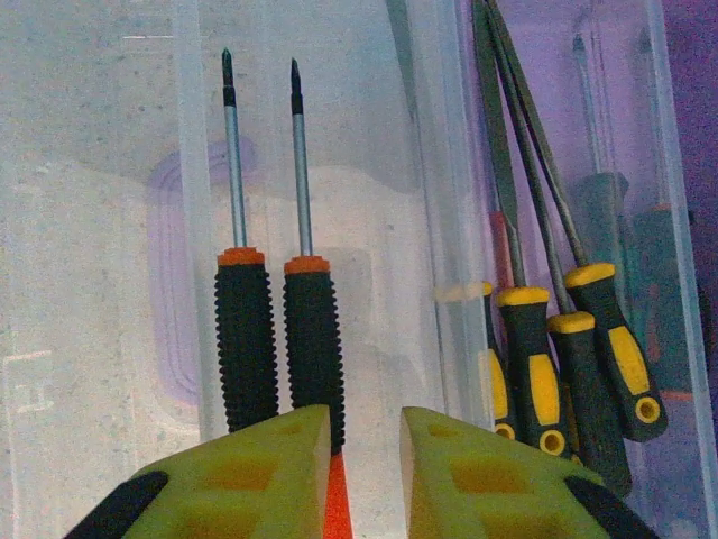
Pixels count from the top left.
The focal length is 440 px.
From the lens, the surface at (649, 445) is about fifteen centimetres away.
Measured in 3D, the distance from the surface at (108, 43) to the surface at (549, 62) is twenty-three centimetres.
Between the surface at (519, 116) and the surface at (108, 43), the object deeper in the scene is the surface at (108, 43).
Measured from the camera, the surface at (549, 62) is twenty-four centimetres away.
Judging by eye, the surface at (376, 134) is twenty-three centimetres from the camera.
